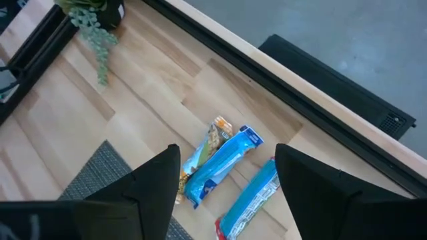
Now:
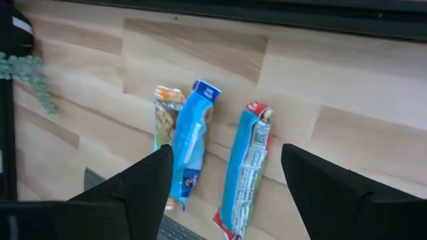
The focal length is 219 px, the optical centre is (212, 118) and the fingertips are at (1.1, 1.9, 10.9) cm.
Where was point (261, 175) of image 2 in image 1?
[263, 205]
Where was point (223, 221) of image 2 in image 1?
[220, 227]
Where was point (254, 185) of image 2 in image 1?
[257, 209]
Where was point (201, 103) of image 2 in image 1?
[247, 142]
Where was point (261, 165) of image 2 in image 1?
[267, 198]
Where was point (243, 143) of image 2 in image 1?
[265, 180]
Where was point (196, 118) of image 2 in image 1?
[240, 150]
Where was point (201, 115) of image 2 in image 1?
[244, 150]
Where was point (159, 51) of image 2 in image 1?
[227, 92]
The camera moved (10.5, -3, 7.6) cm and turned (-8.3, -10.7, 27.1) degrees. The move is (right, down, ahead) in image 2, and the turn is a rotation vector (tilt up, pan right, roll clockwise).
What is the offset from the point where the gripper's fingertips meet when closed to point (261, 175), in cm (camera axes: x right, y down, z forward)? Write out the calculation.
Same point in image 1: (263, 205)
Lens distortion: small
Without the rotation = (263, 205) rotated by (8.3, 10.7, -27.1) degrees = (333, 133)
Disparity in x = 333 − 261 = 72 px
Pixels from centre = 333 − 212 = 121 px
Depth = (focal length × move right − pixels from centre × move ahead) / disparity = (219 × 10.5 − 121 × 7.6) / 72 = (2299.5 − 919.6) / 72 = 1379.9 / 72 = 19.2 cm
Right of the camera = (x − centre x) × depth / focal length = (261 − 212) × 19.2 / 219 = 4.3 cm
Down from the camera = (y − centre y) × depth / focal length = (175 − 118) × 19.2 / 219 = 5.0 cm
Offset = (right, down, depth) − fingertips = (4.3, 5.0, 19.2) − (1.1, 1.9, 10.9) = (3.2, 3.1, 8.3) cm
Is that point where the fingertips would close? no
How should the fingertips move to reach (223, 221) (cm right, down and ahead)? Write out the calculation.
Same point in image 1: (220, 227)
Lens distortion: small
Without the rotation = (220, 227) rotated by (8.3, 10.7, -27.1) degrees = (300, 170)
Disparity in x = 300 − 223 = 77 px
Pixels from centre = 300 − 212 = 88 px
Depth = (focal length × move right − pixels from centre × move ahead) / disparity = (219 × 10.5 − 88 × 7.6) / 77 = (2299.5 − 668.8) / 77 = 1630.7 / 77 = 21.2 cm
Right of the camera = (x − centre x) × depth / focal length = (223 − 212) × 21.2 / 219 = 1.1 cm
Down from the camera = (y − centre y) × depth / focal length = (221 − 118) × 21.2 / 219 = 10.0 cm
Offset = (right, down, depth) − fingertips = (1.1, 10.0, 21.2) − (1.1, 1.9, 10.9) = (0.0, 8.1, 10.3) cm
Is that point where the fingertips would close? no
